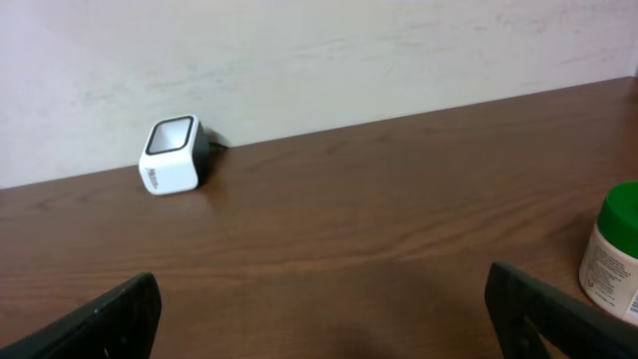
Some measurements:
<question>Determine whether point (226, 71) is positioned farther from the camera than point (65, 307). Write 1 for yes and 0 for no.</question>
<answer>1</answer>
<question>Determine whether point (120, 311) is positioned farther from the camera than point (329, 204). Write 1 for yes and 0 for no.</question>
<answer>0</answer>
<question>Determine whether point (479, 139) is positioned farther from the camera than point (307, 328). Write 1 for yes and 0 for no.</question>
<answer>1</answer>
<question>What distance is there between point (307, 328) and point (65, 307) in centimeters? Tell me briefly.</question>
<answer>About 27.0 cm apart.</answer>
